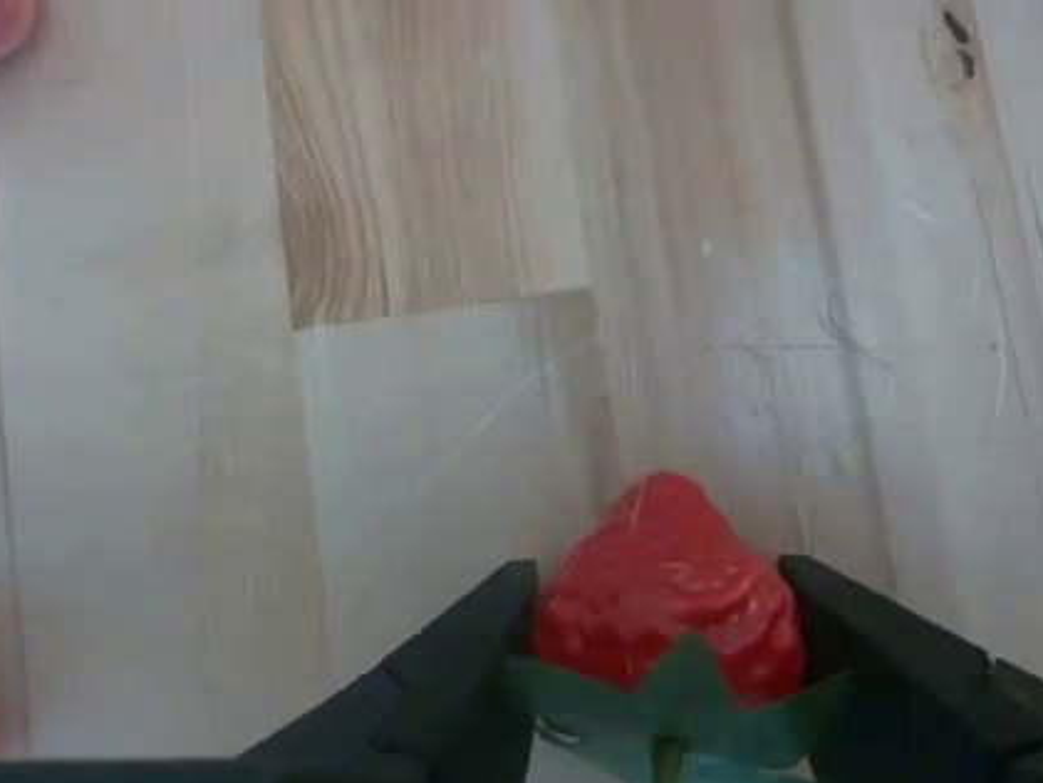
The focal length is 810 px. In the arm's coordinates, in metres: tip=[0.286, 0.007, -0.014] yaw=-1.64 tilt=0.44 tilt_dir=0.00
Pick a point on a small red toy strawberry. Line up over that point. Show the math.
Small red toy strawberry: pixel (670, 590)
Spot straight below the gripper: (659, 587)
Offset right in the image ~ 0.000 m
Offset up in the image ~ 0.001 m
Image right, in the arm's axes = (cos(yaw), sin(yaw)) = (cos(-1.64), sin(-1.64)) = (-0.069, -0.998)
Image up, in the arm's axes = (-sin(yaw), cos(yaw)) = (0.998, -0.069)
Move = offset right * image right + offset up * image up = 0.000 * (-0.069, -0.998) + 0.001 * (0.998, -0.069) = (0.001, 0.000) m
New position = tip + move = (0.286, 0.007) + (0.001, 0.000) = (0.287, 0.007) m
Length of the move = sqrt(0.001**2 + 0.000**2) = 0.001 m
Already lined up (within 0.02 m)? 0.001 < 0.02, so yes
